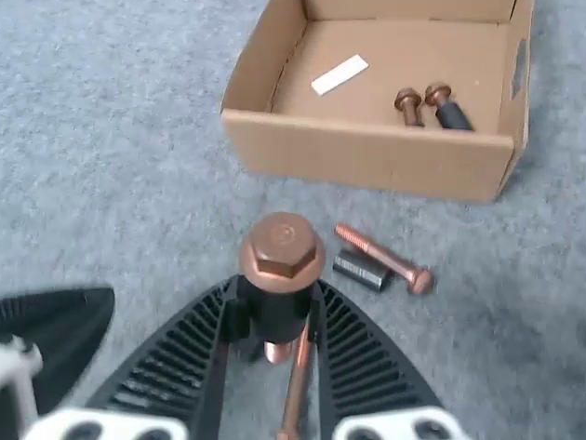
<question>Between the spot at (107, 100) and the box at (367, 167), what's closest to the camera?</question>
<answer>The box at (367, 167).</answer>
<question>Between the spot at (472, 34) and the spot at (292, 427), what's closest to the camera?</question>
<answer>The spot at (292, 427).</answer>
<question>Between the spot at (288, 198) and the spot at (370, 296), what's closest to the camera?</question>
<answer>The spot at (370, 296).</answer>
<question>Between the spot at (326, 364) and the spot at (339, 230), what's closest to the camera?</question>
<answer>The spot at (326, 364).</answer>
